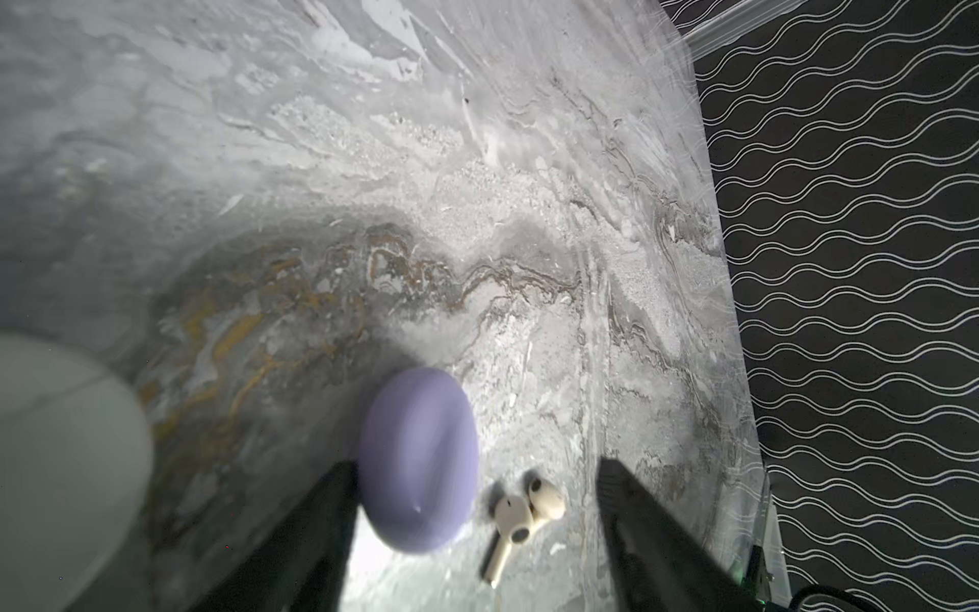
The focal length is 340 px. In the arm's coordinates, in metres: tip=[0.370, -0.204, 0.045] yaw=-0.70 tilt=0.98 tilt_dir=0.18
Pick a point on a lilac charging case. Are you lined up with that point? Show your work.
Lilac charging case: at (419, 444)
Where the gripper would land, going straight down: (454, 476)
Gap right in the picture ≈ -0.012 m
Gap up in the picture ≈ 0.010 m
Picture right, in the arm's axes = (cos(yaw), sin(yaw)) = (cos(-0.70), sin(-0.70)) = (0.765, -0.644)
Picture up, in the arm's axes = (-sin(yaw), cos(yaw)) = (0.644, 0.765)
Move = gap right × picture right + gap up × picture up = -0.012 × (0.765, -0.644) + 0.010 × (0.644, 0.765) = (-0.003, 0.015) m
Goal = tip + move = (0.370, -0.204) + (-0.003, 0.015) = (0.367, -0.189) m
Length of the move = √((-0.003)² + 0.015²) = 0.015 m
Lined up (within 0.02 m)? 0.015 < 0.02, so yes
